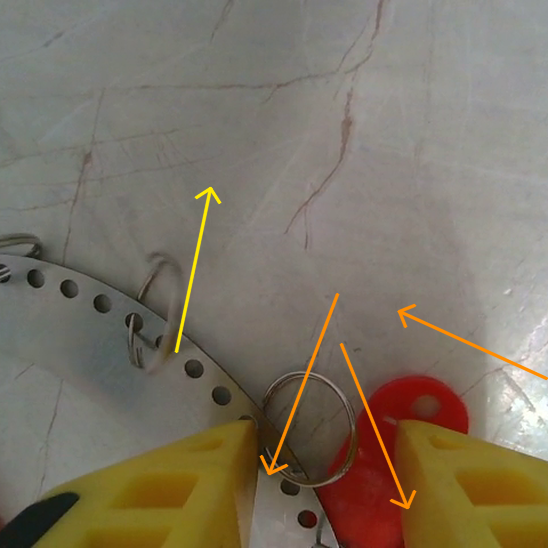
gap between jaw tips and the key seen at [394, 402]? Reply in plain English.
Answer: Distance is 1.7 cm.
